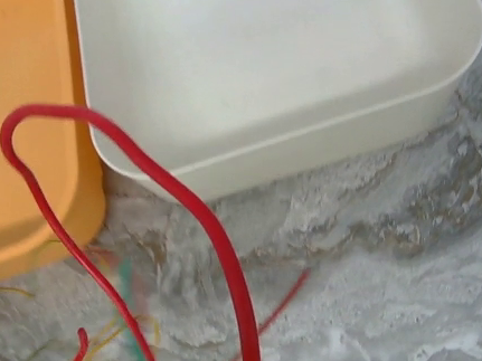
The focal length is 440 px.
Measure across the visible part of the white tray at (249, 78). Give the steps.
Actual span ≈ 23.6 cm
Edges: (85, 84), (455, 84)
Span in pixels = 455 − 85 = 370 px
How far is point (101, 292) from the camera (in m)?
0.341
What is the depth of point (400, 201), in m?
0.309
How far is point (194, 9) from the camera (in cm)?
39.2
